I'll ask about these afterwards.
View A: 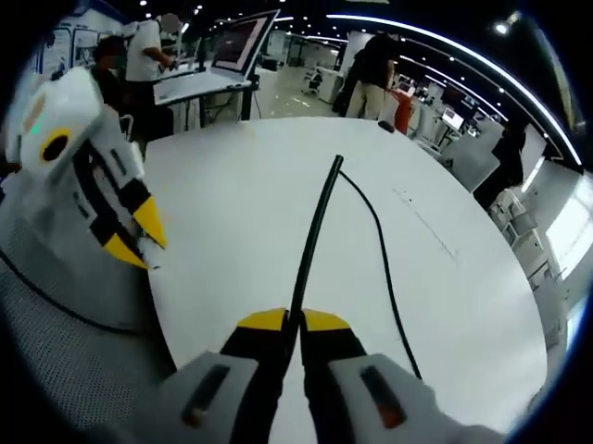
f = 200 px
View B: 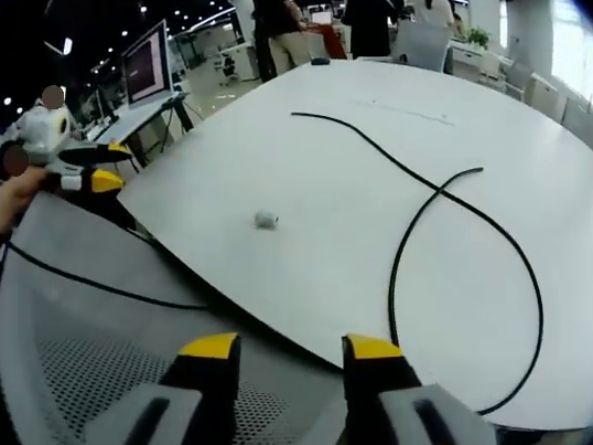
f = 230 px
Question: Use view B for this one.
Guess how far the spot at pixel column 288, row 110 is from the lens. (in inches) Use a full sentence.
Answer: The distance between the camera and the spot at pixel column 288, row 110 comes out to 23.5 in.

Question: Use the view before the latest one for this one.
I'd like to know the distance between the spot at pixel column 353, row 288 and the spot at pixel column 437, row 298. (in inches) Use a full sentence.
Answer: The distance of the spot at pixel column 353, row 288 from the spot at pixel column 437, row 298 is about 7.4 in.

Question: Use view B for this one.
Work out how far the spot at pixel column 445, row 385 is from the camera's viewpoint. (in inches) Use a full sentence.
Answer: The spot at pixel column 445, row 385 is at a depth of 6.0 in.

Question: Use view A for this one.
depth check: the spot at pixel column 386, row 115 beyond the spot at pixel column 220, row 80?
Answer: yes

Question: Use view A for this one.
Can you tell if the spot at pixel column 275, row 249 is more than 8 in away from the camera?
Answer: yes

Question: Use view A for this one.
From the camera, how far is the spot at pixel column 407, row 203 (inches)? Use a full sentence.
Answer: The distance between the camera and the spot at pixel column 407, row 203 comes out to 17.8 in.

